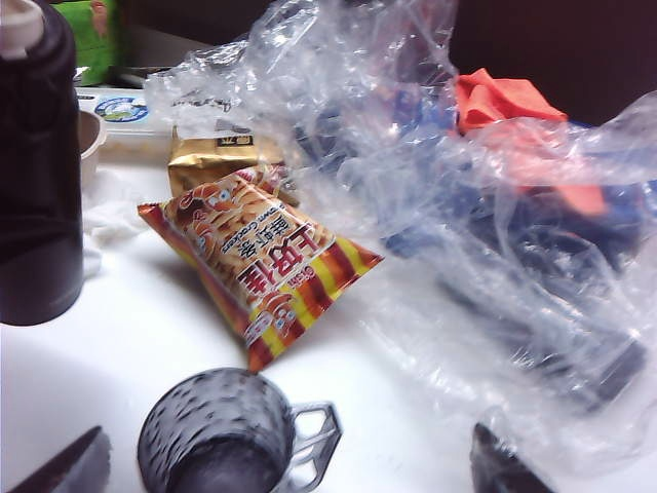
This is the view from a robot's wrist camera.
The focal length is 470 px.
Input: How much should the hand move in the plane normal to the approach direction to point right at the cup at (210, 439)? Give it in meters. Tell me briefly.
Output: The gripper should go 0.072 m left and 0.179 m down.
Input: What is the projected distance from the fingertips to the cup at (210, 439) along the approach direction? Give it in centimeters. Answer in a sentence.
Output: Only counting the approach direction, the cup at (210, 439) is forward of the fingertip plane by 12.6 cm.
